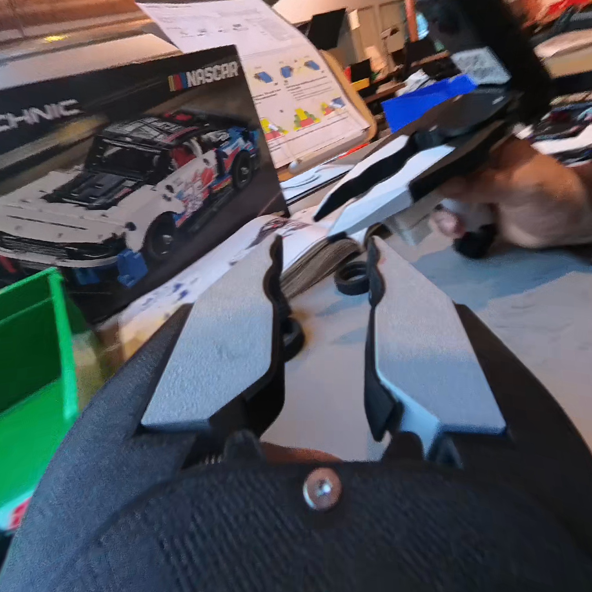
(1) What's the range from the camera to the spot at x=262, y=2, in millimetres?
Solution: 691 mm
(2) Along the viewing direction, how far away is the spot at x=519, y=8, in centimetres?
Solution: 274.2 cm
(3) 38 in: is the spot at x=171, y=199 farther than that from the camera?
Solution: no
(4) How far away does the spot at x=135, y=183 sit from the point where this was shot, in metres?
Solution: 0.413 m
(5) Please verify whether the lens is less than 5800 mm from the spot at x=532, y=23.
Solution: yes
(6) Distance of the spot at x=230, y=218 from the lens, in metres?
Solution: 0.487 m
